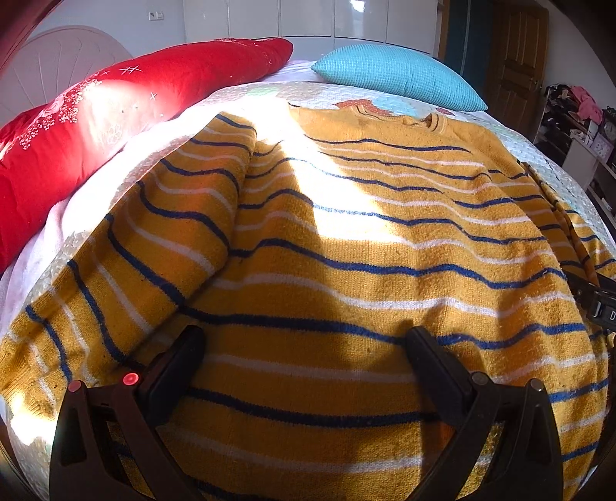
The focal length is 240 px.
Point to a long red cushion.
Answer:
[115,127]

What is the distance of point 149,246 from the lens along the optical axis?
4.69 inches

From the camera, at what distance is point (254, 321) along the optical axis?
0.099 meters

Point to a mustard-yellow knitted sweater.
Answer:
(346, 239)

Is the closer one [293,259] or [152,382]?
[152,382]

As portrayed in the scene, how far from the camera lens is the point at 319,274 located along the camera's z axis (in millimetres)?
114

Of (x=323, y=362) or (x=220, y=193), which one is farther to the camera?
(x=220, y=193)

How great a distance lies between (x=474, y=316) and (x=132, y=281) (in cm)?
18.2

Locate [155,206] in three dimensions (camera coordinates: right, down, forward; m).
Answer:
(-0.110, -0.038, 0.146)

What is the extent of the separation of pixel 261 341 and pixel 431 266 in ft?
0.315

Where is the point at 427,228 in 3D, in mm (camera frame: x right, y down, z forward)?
(78, -19, 137)

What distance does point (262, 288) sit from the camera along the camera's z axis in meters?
0.107

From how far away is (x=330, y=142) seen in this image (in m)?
0.222

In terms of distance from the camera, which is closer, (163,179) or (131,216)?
(131,216)

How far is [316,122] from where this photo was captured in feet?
0.843

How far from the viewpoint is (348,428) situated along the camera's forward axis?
72 millimetres

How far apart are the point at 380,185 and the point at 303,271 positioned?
0.102m

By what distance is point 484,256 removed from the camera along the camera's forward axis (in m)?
0.123
